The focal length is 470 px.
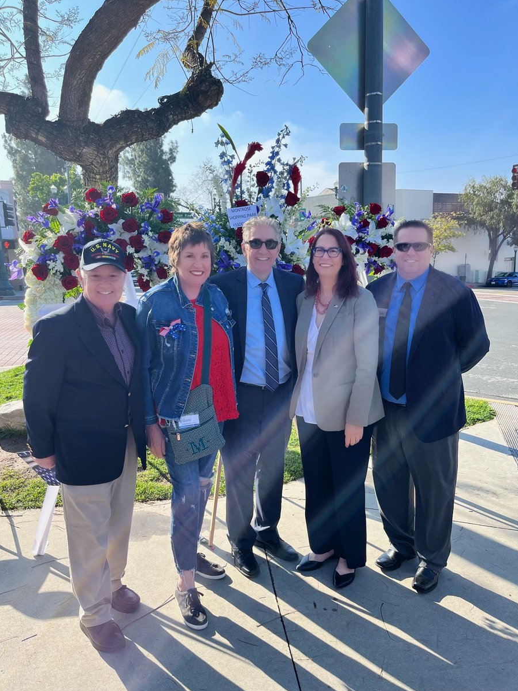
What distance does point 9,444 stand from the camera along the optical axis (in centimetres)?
485

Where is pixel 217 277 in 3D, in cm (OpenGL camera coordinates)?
(-26, 43, -296)

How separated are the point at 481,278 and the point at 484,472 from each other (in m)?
44.9

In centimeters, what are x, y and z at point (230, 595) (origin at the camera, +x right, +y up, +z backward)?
(-16, -142, -267)

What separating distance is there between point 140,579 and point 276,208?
261 cm

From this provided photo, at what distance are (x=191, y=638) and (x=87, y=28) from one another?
5410 mm

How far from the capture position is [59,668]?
7.04ft

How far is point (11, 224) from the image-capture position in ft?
101

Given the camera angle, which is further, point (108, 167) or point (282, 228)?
point (108, 167)

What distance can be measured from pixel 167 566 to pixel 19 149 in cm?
4903

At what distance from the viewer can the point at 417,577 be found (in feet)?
8.86

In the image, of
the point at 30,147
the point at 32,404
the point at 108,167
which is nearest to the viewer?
the point at 32,404

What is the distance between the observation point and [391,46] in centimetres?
404

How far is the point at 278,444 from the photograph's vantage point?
3011 mm

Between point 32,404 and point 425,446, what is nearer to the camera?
point 32,404

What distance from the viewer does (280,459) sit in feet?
9.99

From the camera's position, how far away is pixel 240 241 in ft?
11.5

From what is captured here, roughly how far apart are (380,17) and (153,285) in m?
2.87

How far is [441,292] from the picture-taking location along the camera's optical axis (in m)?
2.62

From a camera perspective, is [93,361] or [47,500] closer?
[93,361]

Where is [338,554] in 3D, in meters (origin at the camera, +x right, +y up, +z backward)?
(0.49, -1.29, -2.90)

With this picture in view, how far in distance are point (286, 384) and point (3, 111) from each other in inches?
164

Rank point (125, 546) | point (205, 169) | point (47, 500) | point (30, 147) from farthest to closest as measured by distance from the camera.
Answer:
point (30, 147) → point (205, 169) → point (47, 500) → point (125, 546)
